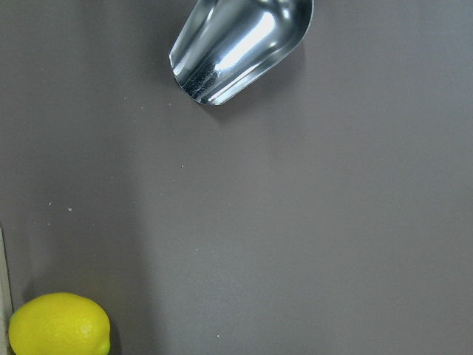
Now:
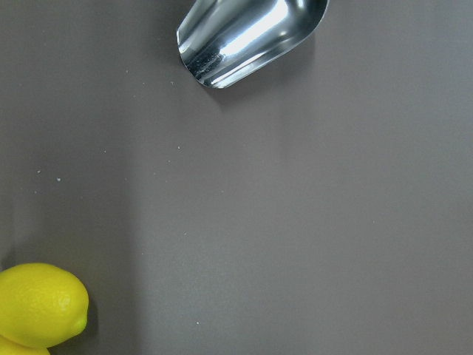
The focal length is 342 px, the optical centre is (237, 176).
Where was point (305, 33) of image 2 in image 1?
[294, 42]
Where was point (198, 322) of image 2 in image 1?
[218, 335]
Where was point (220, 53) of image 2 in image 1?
[214, 70]
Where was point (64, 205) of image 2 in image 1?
[77, 233]
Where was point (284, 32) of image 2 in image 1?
[274, 43]
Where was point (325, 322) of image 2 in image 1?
[344, 323]
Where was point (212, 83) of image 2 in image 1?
[209, 100]
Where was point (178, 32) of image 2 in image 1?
[170, 55]
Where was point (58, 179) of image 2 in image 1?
[69, 209]
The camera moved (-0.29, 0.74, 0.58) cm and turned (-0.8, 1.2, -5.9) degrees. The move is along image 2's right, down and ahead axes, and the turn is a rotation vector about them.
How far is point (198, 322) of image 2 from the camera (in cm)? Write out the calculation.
In image 1: (218, 335)
Lens distortion: small
With the camera's turn undone = (218, 335) rotated by (0.8, -1.2, 5.9) degrees = (195, 326)
Shift in y = 326 - 322 = 4 px, too small to triangulate
Depth: about 35.0 cm
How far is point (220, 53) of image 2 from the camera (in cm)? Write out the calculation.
In image 1: (214, 70)
Lens distortion: small
With the camera's turn undone = (214, 70) rotated by (0.8, -1.2, 5.9) degrees = (218, 62)
Shift in y = 62 - 53 = 9 px, too small to triangulate
Depth: about 31.6 cm
